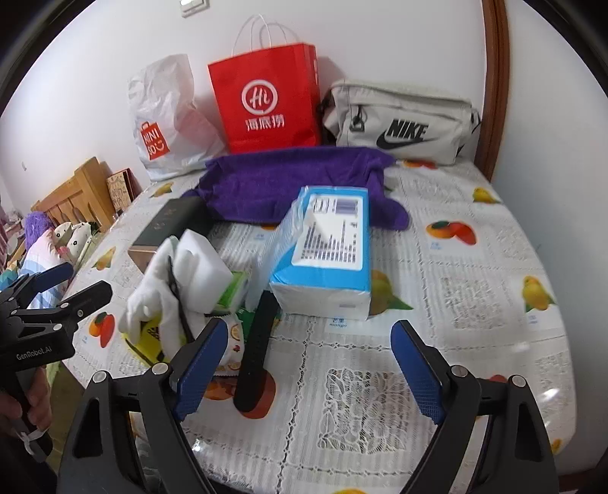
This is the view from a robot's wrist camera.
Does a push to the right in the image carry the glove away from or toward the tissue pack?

Toward

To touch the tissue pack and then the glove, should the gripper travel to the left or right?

Left

